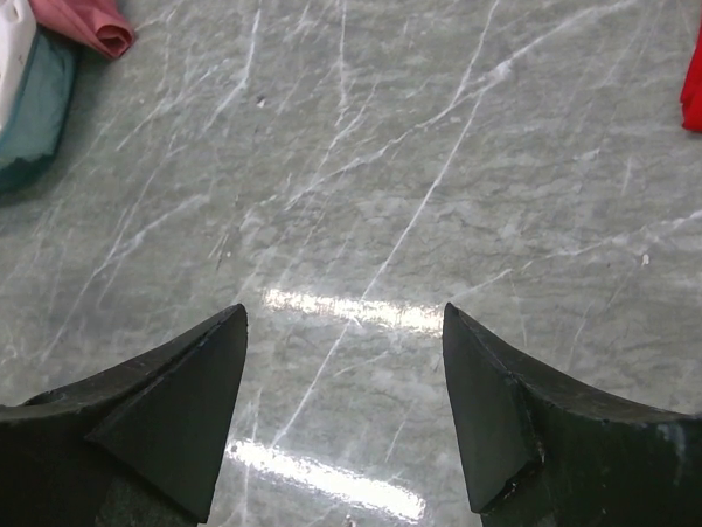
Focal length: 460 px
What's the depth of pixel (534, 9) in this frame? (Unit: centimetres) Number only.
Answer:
37.1
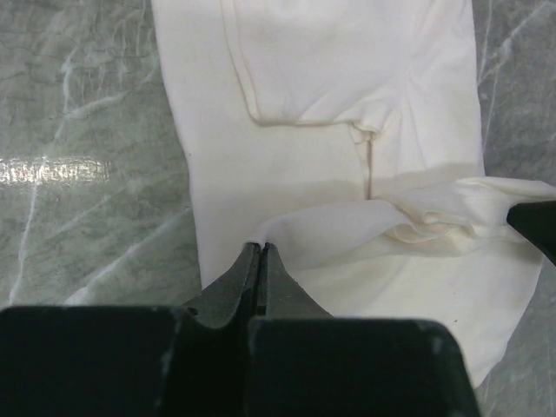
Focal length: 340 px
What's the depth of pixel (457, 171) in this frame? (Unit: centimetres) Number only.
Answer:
25.3
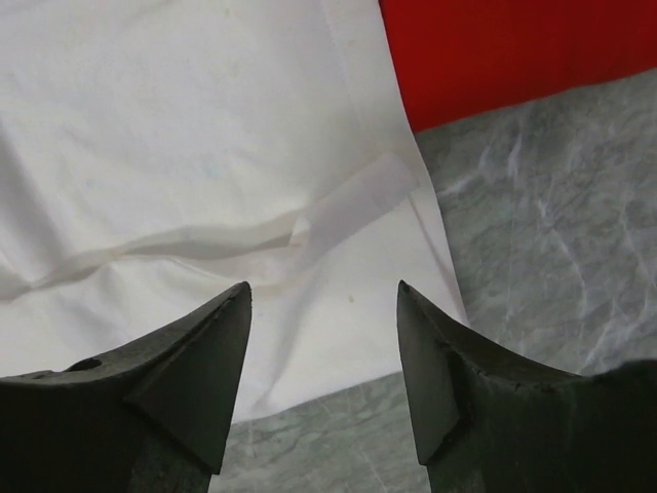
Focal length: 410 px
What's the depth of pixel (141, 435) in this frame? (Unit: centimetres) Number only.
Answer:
6.7
